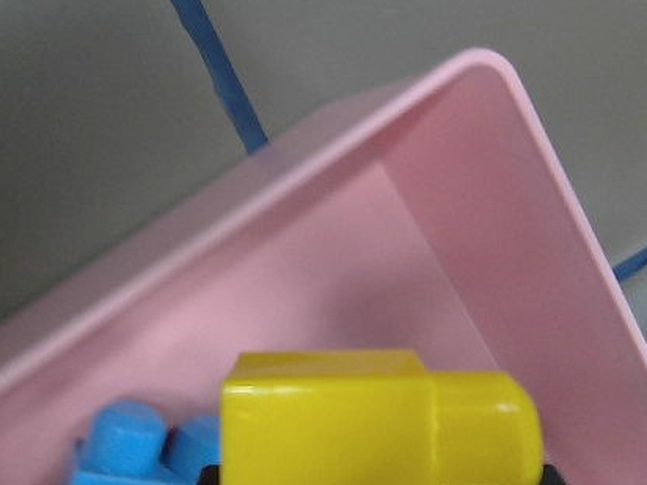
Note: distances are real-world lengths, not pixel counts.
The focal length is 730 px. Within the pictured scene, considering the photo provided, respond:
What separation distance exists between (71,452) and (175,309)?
66mm

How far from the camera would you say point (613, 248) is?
0.37 m

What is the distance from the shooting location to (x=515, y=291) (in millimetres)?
289

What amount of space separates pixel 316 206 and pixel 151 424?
108 mm

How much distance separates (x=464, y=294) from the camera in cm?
33.0

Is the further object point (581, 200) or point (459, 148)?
point (581, 200)

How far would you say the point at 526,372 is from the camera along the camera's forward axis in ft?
1.09

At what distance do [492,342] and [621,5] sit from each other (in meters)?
0.17

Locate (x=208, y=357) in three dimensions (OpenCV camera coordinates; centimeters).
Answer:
(-4.7, 4.7, 29.7)

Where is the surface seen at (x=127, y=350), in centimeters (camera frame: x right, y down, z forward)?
(-7.6, 4.2, 28.4)

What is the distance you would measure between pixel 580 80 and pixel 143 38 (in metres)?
0.20

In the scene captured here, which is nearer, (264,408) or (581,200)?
(264,408)

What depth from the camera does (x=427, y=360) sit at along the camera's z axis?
13.26 inches

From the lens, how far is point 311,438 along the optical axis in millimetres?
128

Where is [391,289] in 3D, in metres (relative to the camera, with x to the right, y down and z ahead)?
(0.030, 0.021, 0.323)

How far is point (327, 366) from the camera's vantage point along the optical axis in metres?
0.14

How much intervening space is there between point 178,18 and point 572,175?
0.20m

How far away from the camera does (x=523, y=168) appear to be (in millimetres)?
230

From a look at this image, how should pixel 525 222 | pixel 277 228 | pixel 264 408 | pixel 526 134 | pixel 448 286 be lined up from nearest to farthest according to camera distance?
pixel 264 408 → pixel 526 134 → pixel 525 222 → pixel 277 228 → pixel 448 286

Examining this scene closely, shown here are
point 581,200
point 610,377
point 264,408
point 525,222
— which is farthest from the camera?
point 581,200

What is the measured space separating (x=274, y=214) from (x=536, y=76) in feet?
0.47

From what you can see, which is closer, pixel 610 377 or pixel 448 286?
pixel 610 377

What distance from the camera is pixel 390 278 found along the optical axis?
322mm
